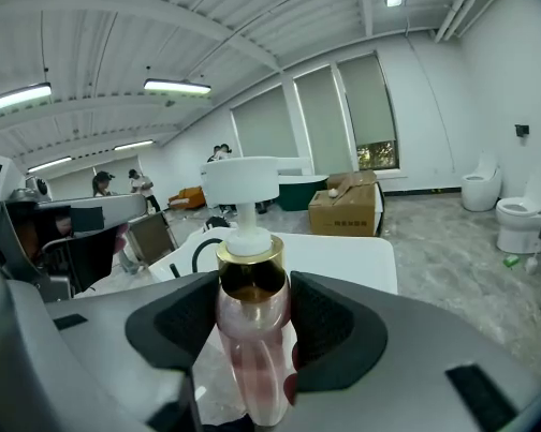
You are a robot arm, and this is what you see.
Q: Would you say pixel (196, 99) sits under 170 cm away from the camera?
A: No.
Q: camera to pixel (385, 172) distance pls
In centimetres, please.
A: ~244.9 cm.
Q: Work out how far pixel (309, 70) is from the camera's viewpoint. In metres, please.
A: ~2.259 m.
